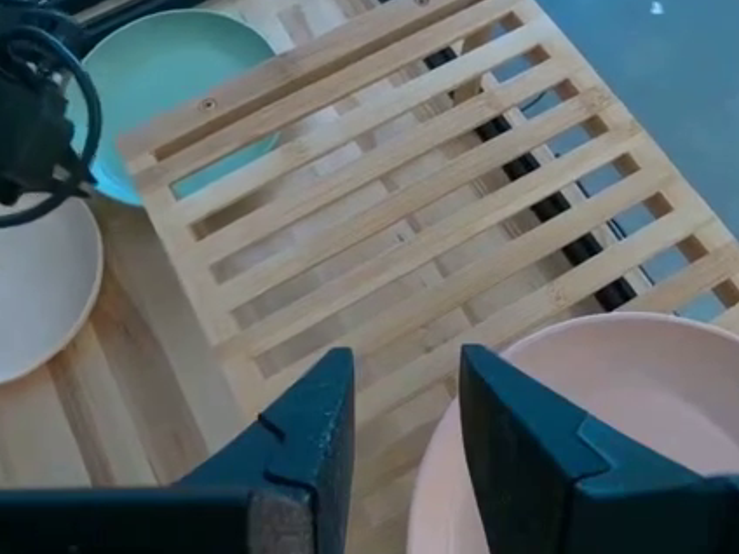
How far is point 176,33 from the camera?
513 mm

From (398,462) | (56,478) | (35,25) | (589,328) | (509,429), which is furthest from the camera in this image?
(56,478)

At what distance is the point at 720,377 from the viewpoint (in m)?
0.241

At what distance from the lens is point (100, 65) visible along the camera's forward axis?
1.627ft

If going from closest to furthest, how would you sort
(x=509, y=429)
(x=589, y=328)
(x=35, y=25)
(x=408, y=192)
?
(x=509, y=429)
(x=589, y=328)
(x=408, y=192)
(x=35, y=25)

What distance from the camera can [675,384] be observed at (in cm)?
24.3

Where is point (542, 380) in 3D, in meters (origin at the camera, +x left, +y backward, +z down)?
(-0.071, -0.235, 0.043)

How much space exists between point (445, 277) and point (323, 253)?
0.064m

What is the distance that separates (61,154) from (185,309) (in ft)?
0.519

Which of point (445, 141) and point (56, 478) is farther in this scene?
point (56, 478)

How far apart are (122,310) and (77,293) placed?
4.3cm

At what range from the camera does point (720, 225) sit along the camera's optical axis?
0.942 ft

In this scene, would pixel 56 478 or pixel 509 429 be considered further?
pixel 56 478

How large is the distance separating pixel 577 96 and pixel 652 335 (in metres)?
0.145

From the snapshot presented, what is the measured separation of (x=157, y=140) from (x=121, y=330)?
202mm

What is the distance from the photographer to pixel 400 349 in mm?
274

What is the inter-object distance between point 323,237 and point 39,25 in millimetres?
258

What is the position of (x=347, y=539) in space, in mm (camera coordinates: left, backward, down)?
(10, -247, 115)

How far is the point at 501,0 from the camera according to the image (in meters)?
0.333

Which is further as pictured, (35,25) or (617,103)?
(35,25)

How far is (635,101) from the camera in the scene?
1.452 m

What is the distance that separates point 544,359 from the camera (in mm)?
231

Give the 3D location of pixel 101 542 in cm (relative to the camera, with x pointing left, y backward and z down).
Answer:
(1.7, -3.5, 1.7)
